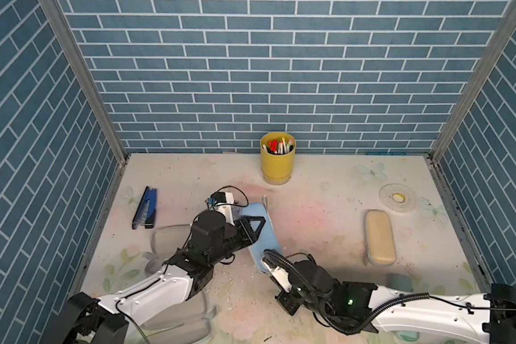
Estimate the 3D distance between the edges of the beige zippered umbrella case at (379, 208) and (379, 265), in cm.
19.1
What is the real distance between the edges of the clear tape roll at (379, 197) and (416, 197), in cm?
12.3
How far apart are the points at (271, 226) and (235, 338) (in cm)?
29.3
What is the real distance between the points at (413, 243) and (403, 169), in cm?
32.1
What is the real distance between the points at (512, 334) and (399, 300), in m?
0.148
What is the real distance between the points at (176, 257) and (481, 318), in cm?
52.2
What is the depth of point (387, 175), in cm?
118.7
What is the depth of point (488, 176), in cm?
98.6
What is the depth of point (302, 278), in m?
0.565
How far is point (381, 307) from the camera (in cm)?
54.1
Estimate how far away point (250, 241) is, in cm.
74.5
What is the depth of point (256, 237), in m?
0.778
